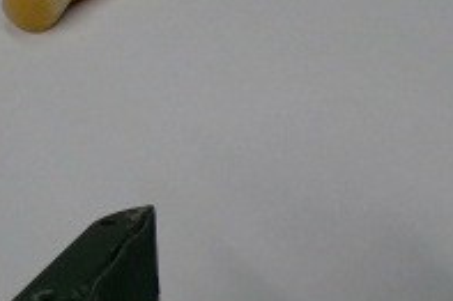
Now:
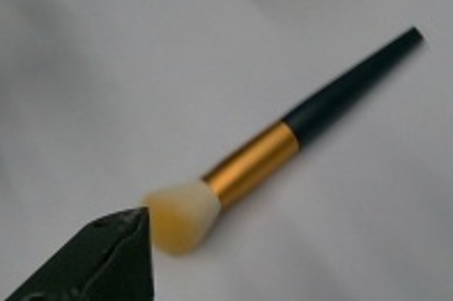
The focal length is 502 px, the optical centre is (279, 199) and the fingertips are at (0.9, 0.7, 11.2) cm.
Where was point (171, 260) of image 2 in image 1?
[26, 34]
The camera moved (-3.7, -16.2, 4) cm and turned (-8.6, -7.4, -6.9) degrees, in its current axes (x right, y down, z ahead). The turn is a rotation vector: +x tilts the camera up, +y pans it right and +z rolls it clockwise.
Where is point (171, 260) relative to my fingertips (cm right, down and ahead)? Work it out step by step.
Same point in image 1: (26, 34)
Lens distortion: small
Without the rotation = (26, 34) rotated by (8.6, 7.4, 6.9) degrees = (115, -69)
Shift in y = -69 − 260 = -329 px
Pixels from centre = -69 − 199 = -268 px
Depth = (focal length × move down − pixels from centre × move ahead) / shift = (502 × (-16.2) − (-268) × 4) / (-329) = (-8132.4 − (-1072)) / (-329) = -7060.4 / (-329) = 21.5 cm
Right of the camera = (x − centre x) × depth / focal length = (171 − 279) × 21.5 / 502 = -4.6 cm
Down from the camera = (y − centre y) × depth / focal length = (260 − 199) × 21.5 / 502 = 2.6 cm
From the fingertips = (right, down, depth) − fingertips = (-4.6, 2.6, 21.5) − (0.9, 0.7, 11.2) = (-5.5, 1.9, 10.3) cm
Is that point where the fingertips would close? no
